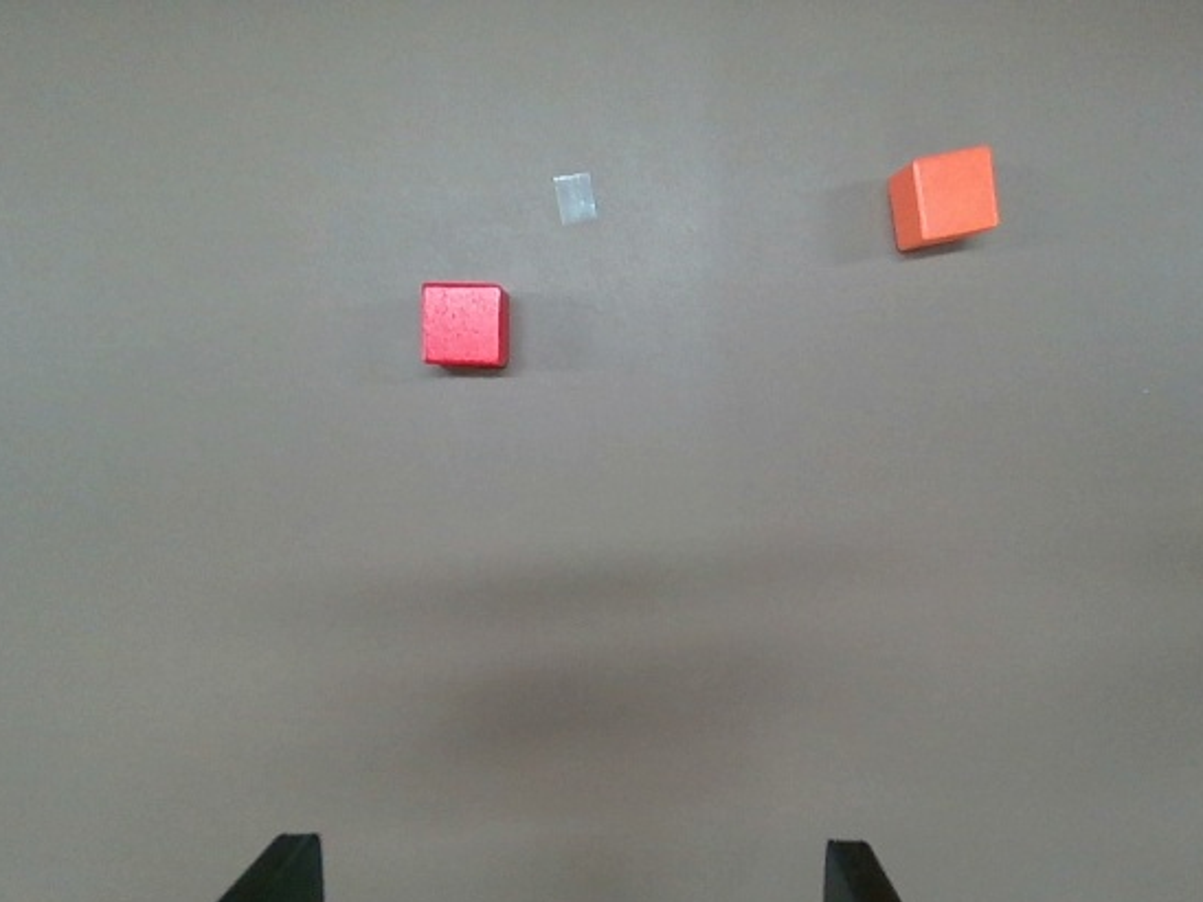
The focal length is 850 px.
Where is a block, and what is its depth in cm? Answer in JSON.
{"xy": [942, 196], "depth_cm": 53.3}
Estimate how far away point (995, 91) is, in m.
0.56
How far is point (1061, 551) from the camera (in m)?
0.62
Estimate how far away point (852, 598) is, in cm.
62.4
